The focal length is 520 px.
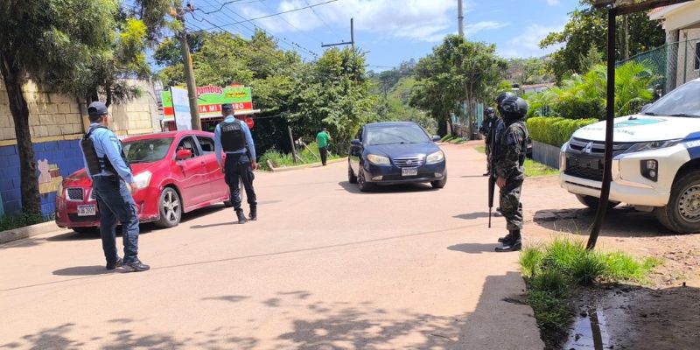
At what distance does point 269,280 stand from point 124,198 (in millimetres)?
1956

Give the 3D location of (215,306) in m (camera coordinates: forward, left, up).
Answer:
(4.38, 1.12, -1.10)

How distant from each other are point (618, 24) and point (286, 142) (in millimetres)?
17583

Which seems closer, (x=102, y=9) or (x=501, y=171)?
(x=501, y=171)

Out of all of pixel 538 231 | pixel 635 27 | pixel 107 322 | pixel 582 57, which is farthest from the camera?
pixel 635 27

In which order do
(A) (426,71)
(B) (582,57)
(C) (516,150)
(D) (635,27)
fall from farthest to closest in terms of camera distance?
1. (A) (426,71)
2. (D) (635,27)
3. (B) (582,57)
4. (C) (516,150)

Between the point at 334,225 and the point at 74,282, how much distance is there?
3454 millimetres

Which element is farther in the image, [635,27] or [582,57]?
[635,27]

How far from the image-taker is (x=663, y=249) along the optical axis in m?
5.41

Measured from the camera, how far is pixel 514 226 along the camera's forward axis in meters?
5.53

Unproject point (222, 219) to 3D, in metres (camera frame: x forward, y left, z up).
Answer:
(9.00, 2.18, -0.76)

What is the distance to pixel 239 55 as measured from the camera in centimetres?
4372

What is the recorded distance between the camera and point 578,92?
13.6 m

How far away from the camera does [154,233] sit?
26.5 ft

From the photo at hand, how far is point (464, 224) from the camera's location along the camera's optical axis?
23.6 ft

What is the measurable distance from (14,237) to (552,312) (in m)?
8.45

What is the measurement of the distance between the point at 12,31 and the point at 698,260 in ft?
31.7

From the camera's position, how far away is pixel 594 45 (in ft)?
87.6

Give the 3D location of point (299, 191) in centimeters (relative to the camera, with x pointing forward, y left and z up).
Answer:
(1258, 121, -39)

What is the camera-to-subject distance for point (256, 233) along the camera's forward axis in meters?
7.45

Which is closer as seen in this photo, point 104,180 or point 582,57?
point 104,180

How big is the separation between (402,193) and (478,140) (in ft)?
96.6

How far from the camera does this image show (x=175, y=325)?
4.00 m
